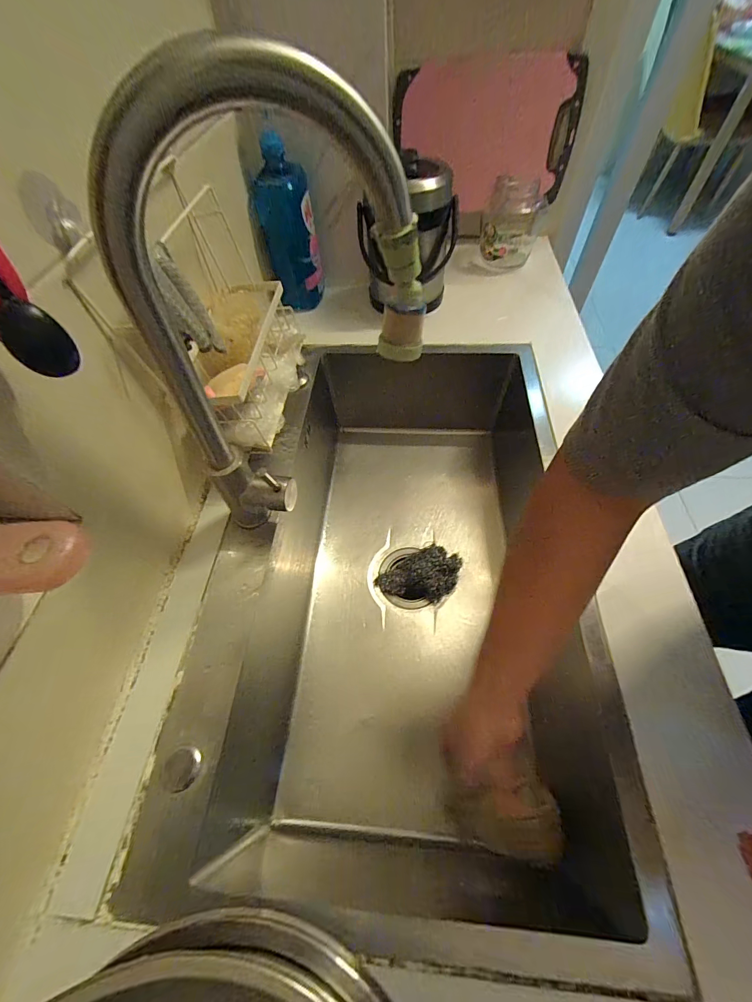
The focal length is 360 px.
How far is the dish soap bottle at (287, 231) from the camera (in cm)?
66.3
